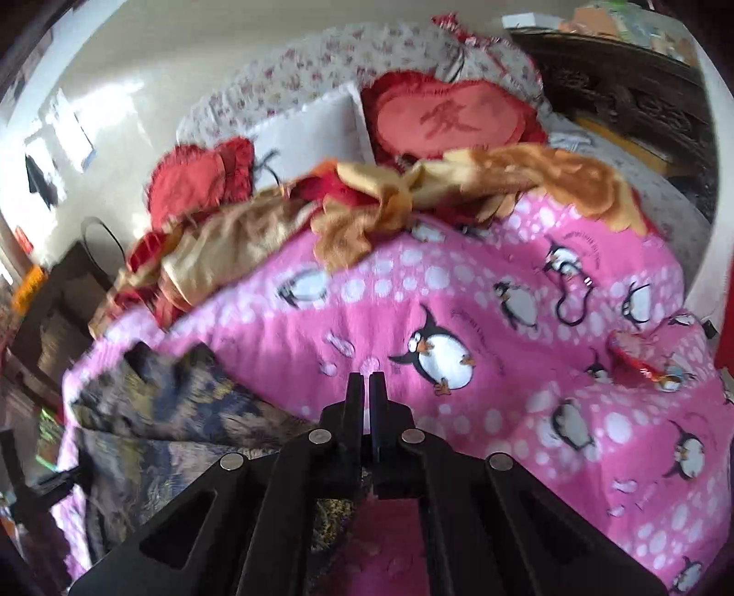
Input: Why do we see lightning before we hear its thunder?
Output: Light travels through air much faster than sound does.
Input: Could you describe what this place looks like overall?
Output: It looks like a bedroom, seen from above a bed covered with bright pink penguin-print fabric. Cushions, patterned cloths and a dark, crumpled piece of fabric lie on and around it. A black gripper reaches in from the bottom edge, and a shiny pale floor shows in the upper left.
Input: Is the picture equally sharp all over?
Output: No, it looks soft and somewhat smeared, especially towards the edges.
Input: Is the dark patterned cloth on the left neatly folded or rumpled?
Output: It is rumpled, with loose creases and bunched-up parts.
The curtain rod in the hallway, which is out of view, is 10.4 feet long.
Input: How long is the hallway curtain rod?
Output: 10.4 feet
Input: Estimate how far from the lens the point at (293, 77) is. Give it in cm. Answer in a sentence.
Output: The depth is 52.5 centimeters.
